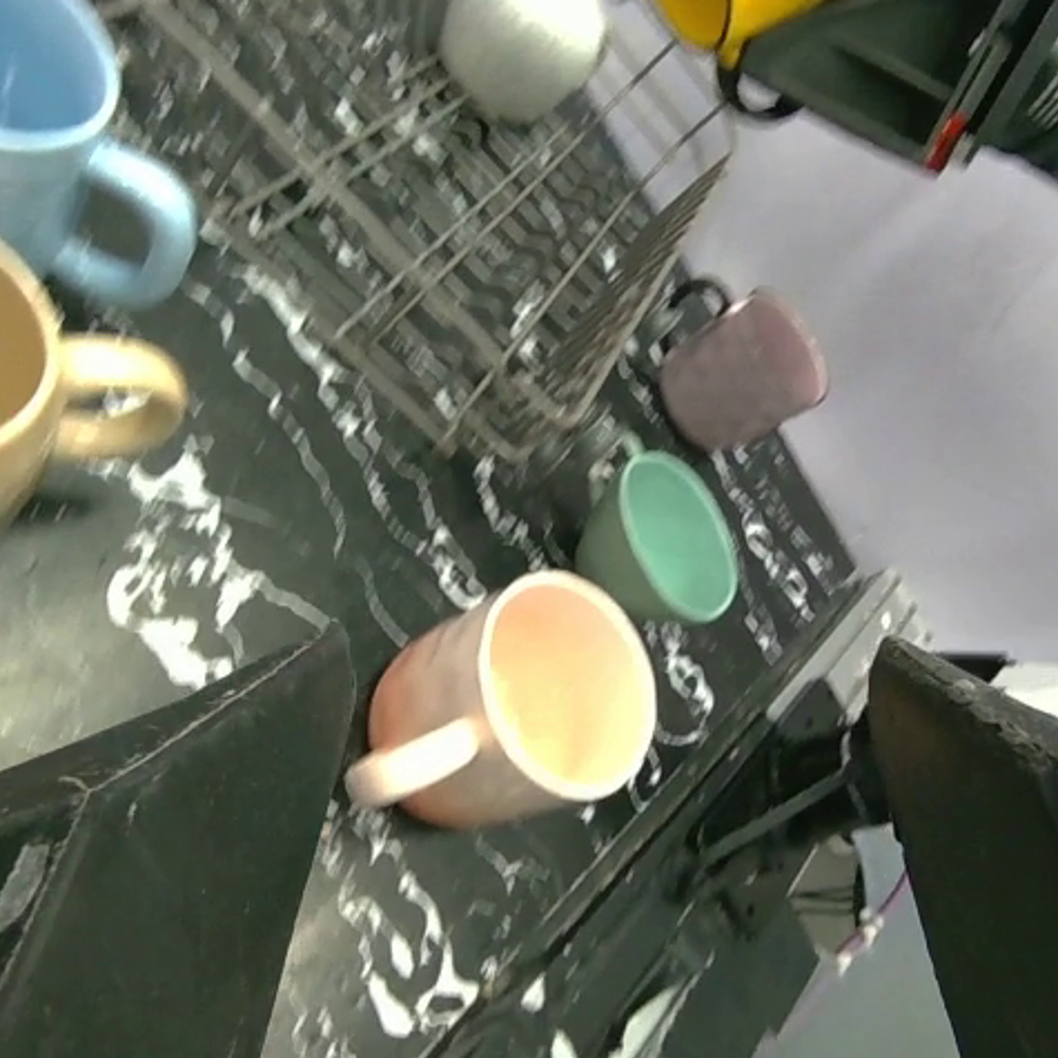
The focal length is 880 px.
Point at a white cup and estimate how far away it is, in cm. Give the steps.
Location: (522, 56)
Edges: (444, 62), (598, 62)
Span in pixels = 598 − 444 = 154 px
Real span ≈ 10.0 cm
Distance from the camera = focal length × real span ÷ span in pixels = 880 × 10.0 ÷ 154 = 57.1 cm
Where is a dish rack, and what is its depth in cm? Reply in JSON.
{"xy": [477, 261], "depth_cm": 53.1}
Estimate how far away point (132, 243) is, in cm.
37.0
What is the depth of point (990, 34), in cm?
30.7
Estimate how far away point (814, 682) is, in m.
0.614
